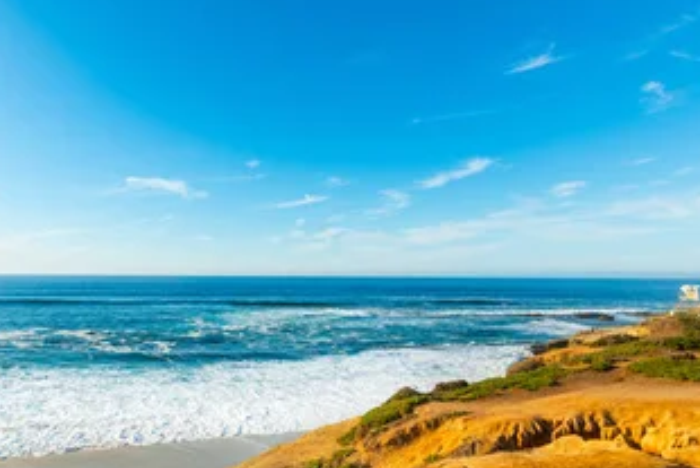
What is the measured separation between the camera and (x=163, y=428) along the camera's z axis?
16566mm

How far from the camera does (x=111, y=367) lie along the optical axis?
25.7 meters

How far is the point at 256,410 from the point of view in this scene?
19.4m

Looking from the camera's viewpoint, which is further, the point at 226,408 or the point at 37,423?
the point at 226,408

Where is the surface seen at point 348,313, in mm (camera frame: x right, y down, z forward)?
(-1066, 8786, 62366)

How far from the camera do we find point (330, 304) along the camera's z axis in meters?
77.0

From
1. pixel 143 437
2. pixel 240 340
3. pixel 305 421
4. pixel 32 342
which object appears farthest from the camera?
pixel 240 340

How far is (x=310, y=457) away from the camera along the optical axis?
505 inches

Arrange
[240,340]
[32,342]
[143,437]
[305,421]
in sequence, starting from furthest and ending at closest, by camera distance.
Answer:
[240,340] > [32,342] > [305,421] > [143,437]

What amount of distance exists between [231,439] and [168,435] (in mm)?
1919

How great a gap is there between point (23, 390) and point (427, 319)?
42.3 metres

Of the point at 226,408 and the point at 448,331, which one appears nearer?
the point at 226,408

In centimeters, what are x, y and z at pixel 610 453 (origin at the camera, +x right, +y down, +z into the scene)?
(408, 361, 1059)

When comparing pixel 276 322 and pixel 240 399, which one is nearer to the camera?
pixel 240 399

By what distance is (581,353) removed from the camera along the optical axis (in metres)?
25.6

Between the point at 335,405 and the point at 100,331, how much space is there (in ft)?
84.8

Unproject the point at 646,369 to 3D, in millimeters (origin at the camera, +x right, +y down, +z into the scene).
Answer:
(8852, 4170, 20017)

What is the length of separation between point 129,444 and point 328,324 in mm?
35510

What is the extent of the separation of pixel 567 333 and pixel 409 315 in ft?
54.1

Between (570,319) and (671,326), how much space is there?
29453mm

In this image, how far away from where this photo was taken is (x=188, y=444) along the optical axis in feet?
50.7

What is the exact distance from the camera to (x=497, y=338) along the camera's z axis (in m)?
45.0

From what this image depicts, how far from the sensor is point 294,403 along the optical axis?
2083 cm
